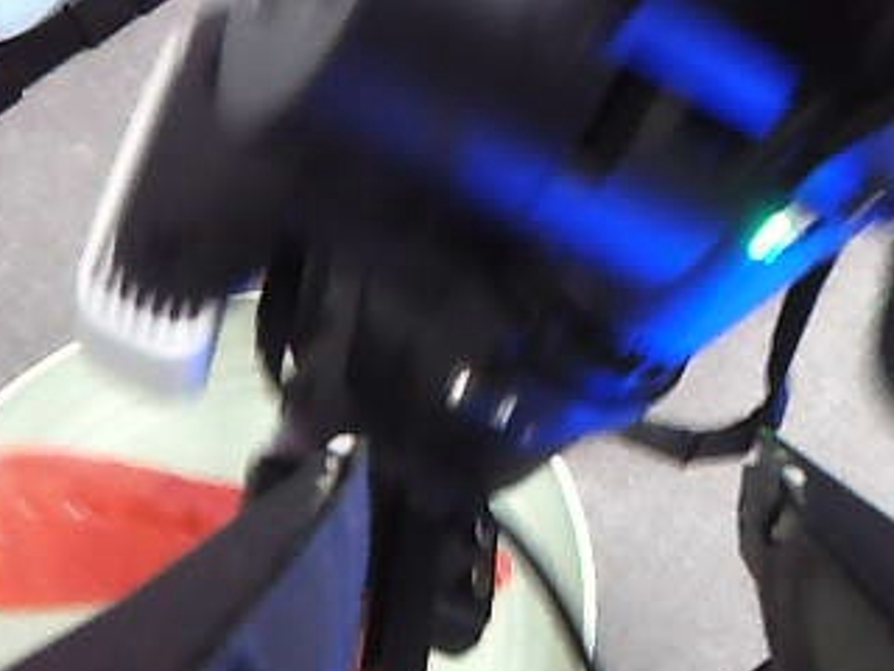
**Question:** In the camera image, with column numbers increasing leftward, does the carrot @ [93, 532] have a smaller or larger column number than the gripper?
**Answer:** larger

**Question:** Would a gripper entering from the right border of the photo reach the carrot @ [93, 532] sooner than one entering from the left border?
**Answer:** no

